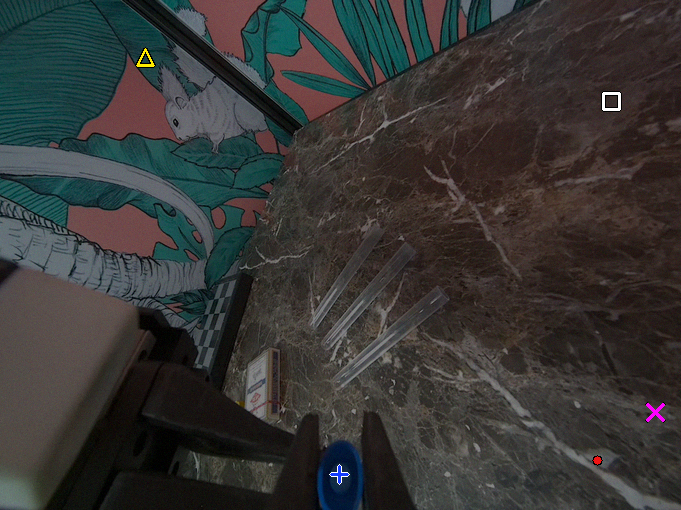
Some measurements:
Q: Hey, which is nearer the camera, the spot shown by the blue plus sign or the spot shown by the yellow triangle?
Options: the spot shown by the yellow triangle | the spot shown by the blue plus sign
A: the spot shown by the blue plus sign
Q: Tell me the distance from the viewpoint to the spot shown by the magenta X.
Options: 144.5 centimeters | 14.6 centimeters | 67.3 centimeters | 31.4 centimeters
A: 14.6 centimeters
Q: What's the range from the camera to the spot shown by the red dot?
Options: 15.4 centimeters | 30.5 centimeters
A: 15.4 centimeters
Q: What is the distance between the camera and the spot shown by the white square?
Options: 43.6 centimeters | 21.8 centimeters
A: 21.8 centimeters
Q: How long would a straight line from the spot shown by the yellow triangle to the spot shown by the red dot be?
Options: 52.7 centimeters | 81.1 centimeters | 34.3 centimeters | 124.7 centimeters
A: 81.1 centimeters
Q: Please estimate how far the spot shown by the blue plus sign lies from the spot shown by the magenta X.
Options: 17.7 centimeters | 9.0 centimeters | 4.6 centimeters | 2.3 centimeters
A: 17.7 centimeters
